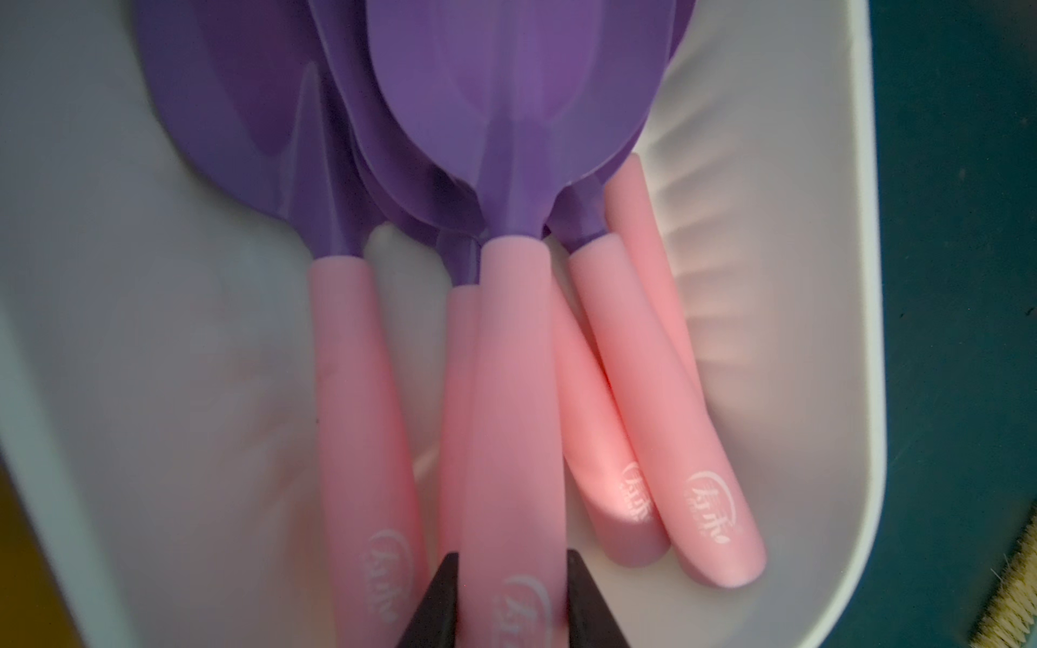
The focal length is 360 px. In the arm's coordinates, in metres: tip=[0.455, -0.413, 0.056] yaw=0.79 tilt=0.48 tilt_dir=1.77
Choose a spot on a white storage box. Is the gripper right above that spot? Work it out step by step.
White storage box: pixel (786, 281)
Where the gripper would land: (514, 546)
Gap right in the picture: about 0.074 m
Gap up in the picture: about 0.065 m
Picture right, in the arm's axes = (cos(yaw), sin(yaw)) = (cos(0.79), sin(0.79)) = (0.704, 0.710)
Picture up, in the arm's axes = (-sin(yaw), cos(yaw)) = (-0.710, 0.704)
Move = gap right * picture right + gap up * picture up = 0.074 * (0.704, 0.710) + 0.065 * (-0.710, 0.704) = (0.006, 0.098) m
Target = tip + move = (0.455, -0.413) + (0.006, 0.098) = (0.461, -0.315) m
Distance to move = sqrt(0.006^2 + 0.098^2) = 0.098 m
Lined up (within 0.02 m)? 0.098 >= 0.02, so no
